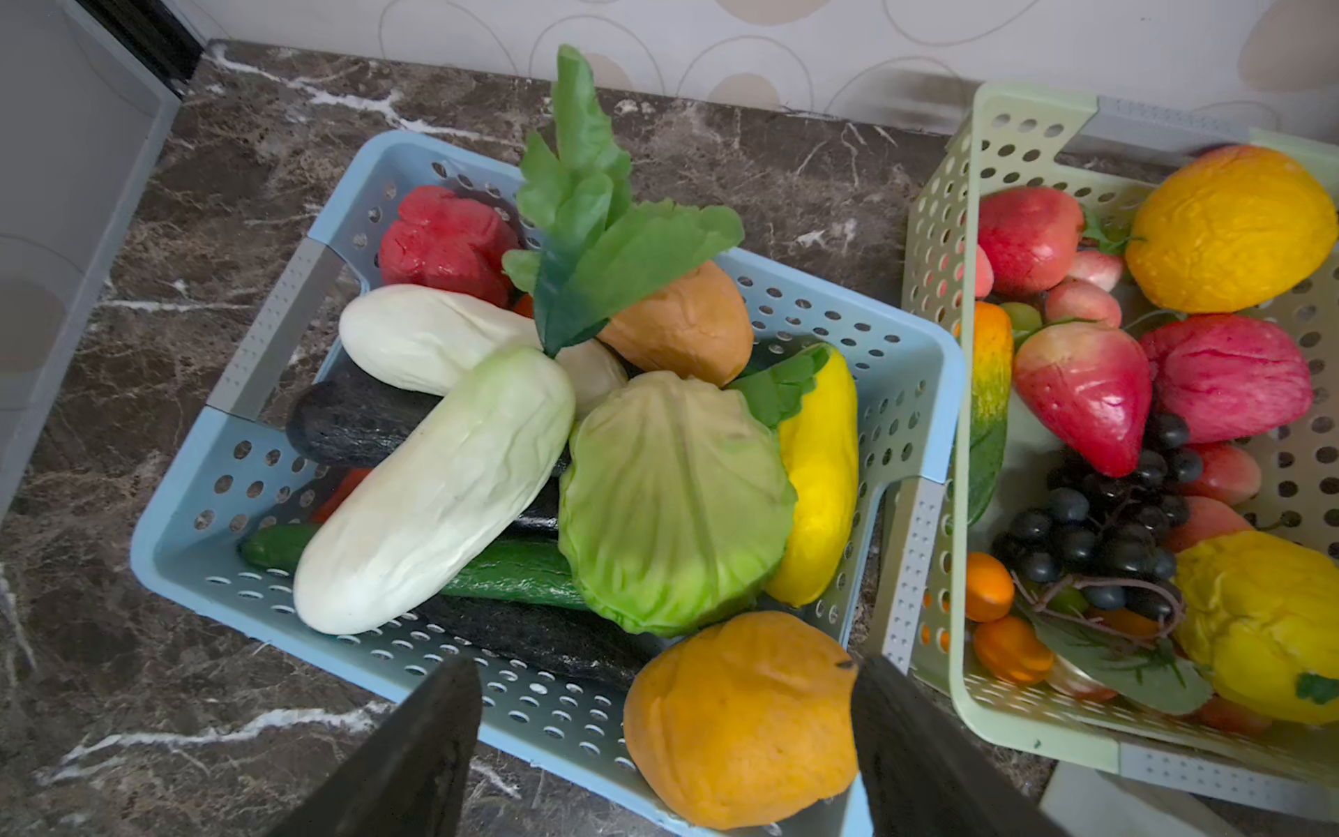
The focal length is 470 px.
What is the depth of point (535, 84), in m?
0.34
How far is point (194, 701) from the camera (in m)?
0.24
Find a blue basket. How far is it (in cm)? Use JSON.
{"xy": [239, 480], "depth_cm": 20.4}
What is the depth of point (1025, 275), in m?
0.28
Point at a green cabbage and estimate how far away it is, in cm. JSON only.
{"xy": [676, 507], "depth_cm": 15.9}
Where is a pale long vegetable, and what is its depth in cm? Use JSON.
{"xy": [462, 478], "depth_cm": 16.5}
